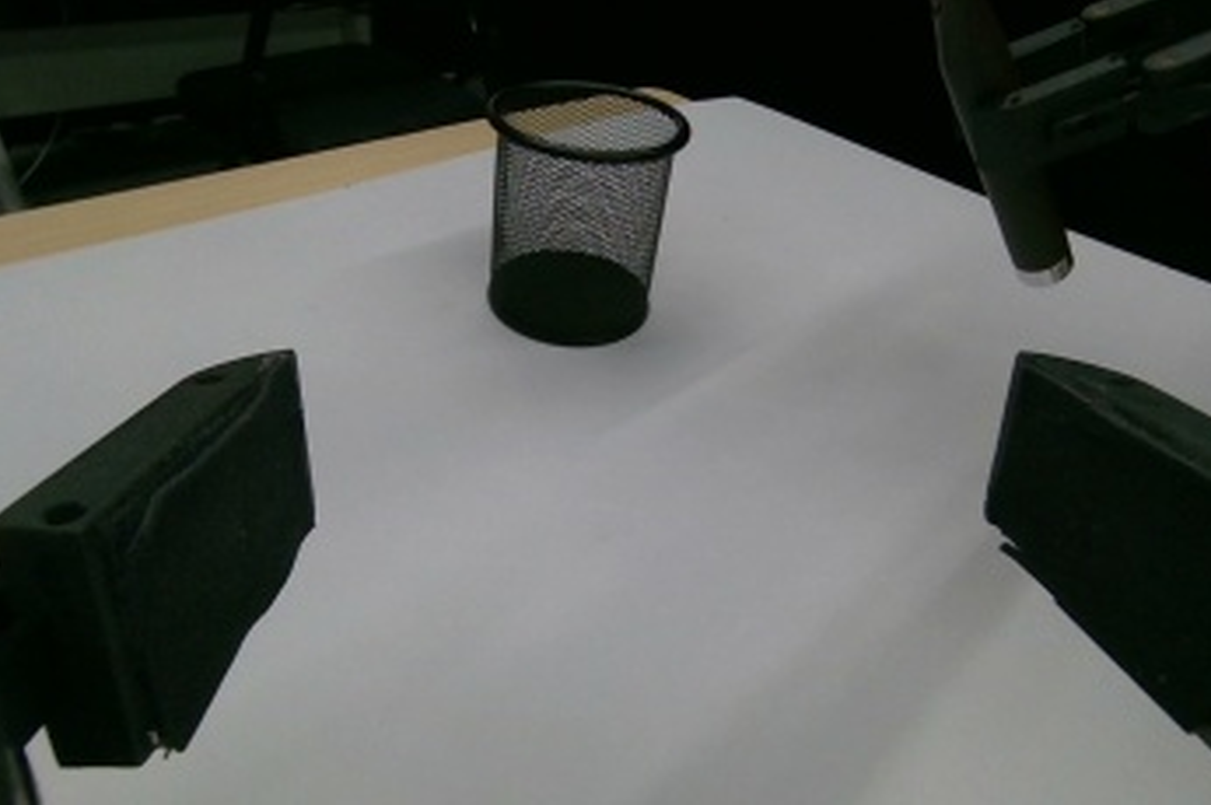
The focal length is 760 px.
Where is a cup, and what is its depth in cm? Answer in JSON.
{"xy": [589, 285], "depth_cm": 34.7}
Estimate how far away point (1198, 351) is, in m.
0.43
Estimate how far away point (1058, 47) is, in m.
0.23
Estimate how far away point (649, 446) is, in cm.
31.8
